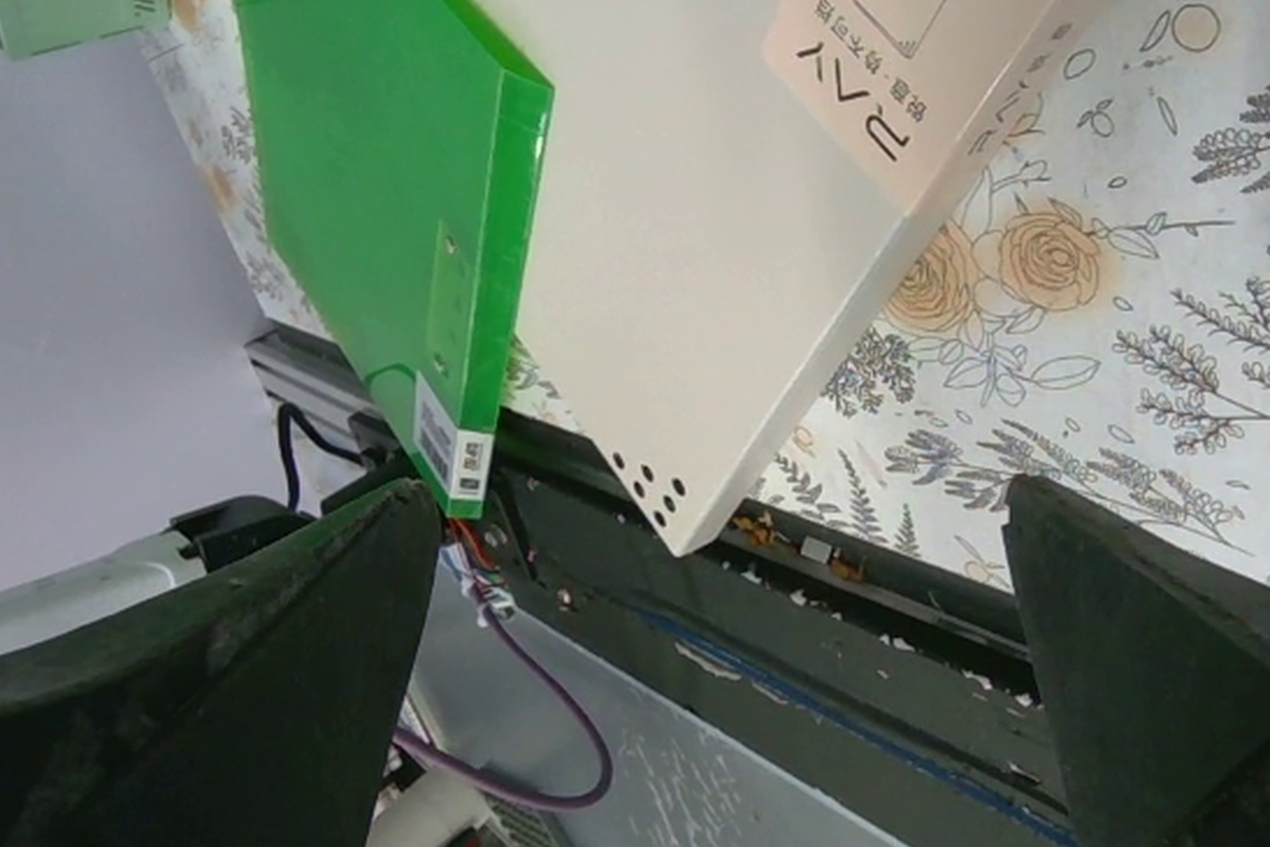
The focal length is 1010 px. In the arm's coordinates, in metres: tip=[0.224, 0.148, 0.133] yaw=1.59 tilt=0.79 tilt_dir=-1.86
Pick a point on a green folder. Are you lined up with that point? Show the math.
Green folder: pixel (398, 89)
Spot straight below the gripper: (1128, 197)
Offset right in the image ≈ -0.299 m
Offset up in the image ≈ -0.053 m (measured in the arm's xy plane; from this camera angle, the point appears above the landing spot)
Image right, in the arm's axes = (cos(yaw), sin(yaw)) = (cos(1.59), sin(1.59)) = (-0.019, 1.000)
Image up, in the arm's axes = (-sin(yaw), cos(yaw)) = (-1.000, -0.019)
Move = offset right * image right + offset up * image up = -0.299 * (-0.019, 1.000) + (-0.053) * (-1.000, -0.019) = (0.059, -0.298) m
Target = tip + move = (0.224, 0.148) + (0.059, -0.298) = (0.283, -0.150) m
Length of the move = sqrt(0.059^2 + (-0.298)^2) = 0.304 m
Lined up (within 0.02 m)? 0.304 >= 0.02, so no
